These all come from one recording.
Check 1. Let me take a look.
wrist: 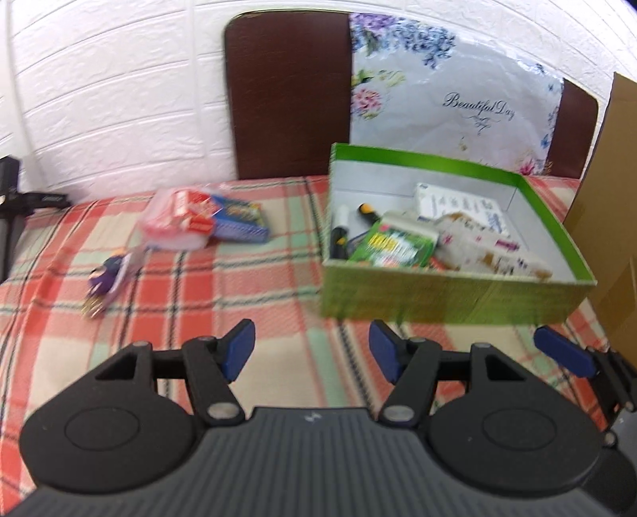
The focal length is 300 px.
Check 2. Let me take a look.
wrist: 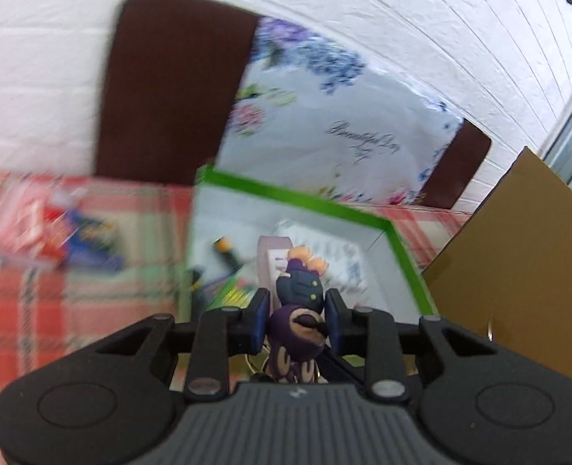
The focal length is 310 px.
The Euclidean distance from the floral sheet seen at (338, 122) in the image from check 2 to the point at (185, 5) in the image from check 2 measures 28 cm.
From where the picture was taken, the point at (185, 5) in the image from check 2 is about 26 cm away.
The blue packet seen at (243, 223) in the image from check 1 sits 29 cm from the camera.
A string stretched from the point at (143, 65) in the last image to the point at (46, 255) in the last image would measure 23 cm.
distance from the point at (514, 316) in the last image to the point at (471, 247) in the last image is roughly 11 cm
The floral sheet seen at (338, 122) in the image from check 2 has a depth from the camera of 44 cm.
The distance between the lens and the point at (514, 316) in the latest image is 28 cm.
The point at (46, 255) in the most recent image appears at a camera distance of 21 cm.
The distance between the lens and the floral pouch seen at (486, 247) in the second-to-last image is 23 cm.
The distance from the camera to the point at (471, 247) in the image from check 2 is 36 cm.
